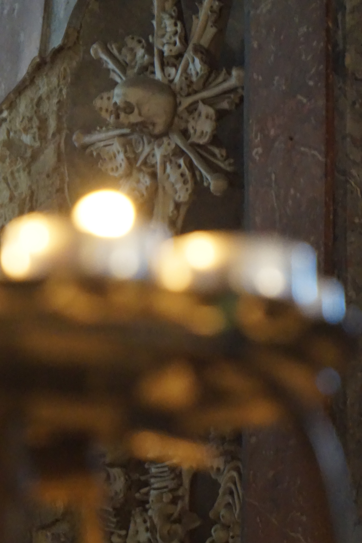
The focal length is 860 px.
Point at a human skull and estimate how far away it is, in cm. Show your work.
Position in the image: (144, 105)
Opposite edges: (113, 94), (174, 115)
Apparent size = √((174 - 113)² + (115 - 94)²) = 65 px
Actual size ≈ 17.8 cm
Distance from the camera = focal length · actual size / apparent size = 860 · 17.8 / 65 = 235.5 cm
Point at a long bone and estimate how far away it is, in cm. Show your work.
Position in the image: (201, 164)
Opposite edges: (172, 131), (223, 191)
Apparent size = √((223 - 172)² + (191 - 131)²) = 79 px
Actual size ≈ 21.2 cm
Distance from the camera = focal length · actual size / apparent size = 860 · 21.2 / 79 = 230.8 cm
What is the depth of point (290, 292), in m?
1.867
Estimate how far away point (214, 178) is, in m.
2.284
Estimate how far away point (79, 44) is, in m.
2.560
